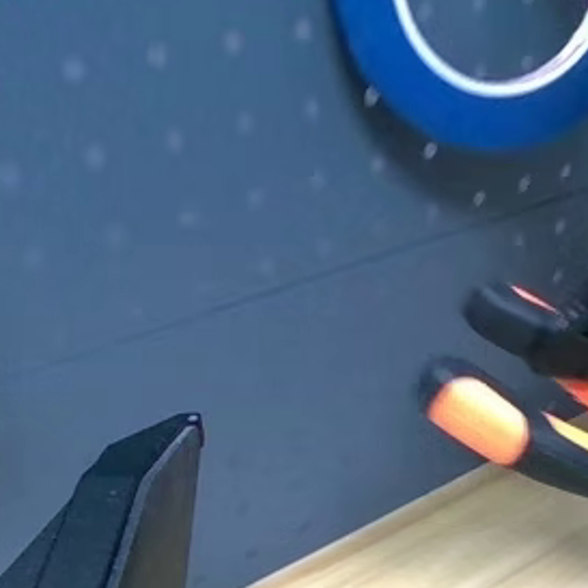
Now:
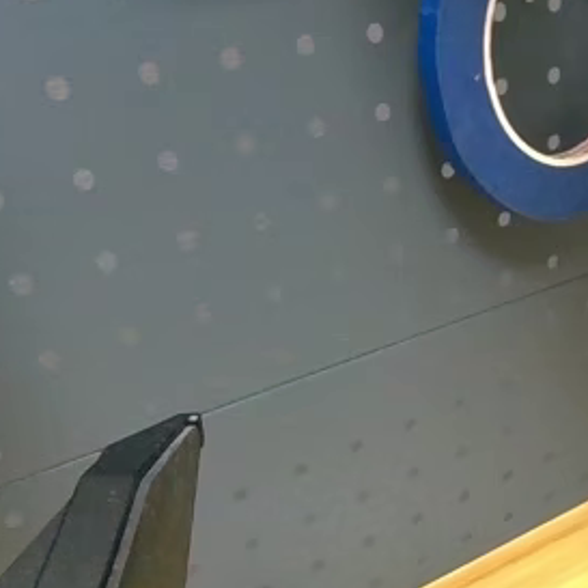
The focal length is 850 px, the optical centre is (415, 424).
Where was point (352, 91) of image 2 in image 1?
[269, 6]
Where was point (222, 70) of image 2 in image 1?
out of view
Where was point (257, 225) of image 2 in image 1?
[171, 145]
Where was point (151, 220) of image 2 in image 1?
[56, 135]
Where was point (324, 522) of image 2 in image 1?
[249, 464]
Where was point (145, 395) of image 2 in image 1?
[54, 324]
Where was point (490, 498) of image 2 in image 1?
[419, 442]
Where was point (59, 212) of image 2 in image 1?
out of view
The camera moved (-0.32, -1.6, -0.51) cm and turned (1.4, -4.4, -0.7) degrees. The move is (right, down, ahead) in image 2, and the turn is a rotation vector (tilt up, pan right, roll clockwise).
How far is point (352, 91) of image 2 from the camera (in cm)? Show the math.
Match in image 1: (269, 6)
Lens distortion: small
Corrected for the turn = (269, 6) rotated by (-1.4, 4.4, 0.7) degrees = (342, 34)
Parallax in y = 34 - 91 = -57 px
Pixels from centre = 34 - 424 = -390 px
Depth = (focal length · move down - pixels from centre · move ahead) / parallax = (850 · (-1.6) - (-390) · (-0.51)) / (-57) = (-1360 - 198.9) / (-57) = -1558.9 / (-57) = 27.3 cm
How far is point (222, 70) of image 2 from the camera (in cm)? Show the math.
Match in image 1: out of view, so can't triangulate
Depth ≈ 24.5 cm
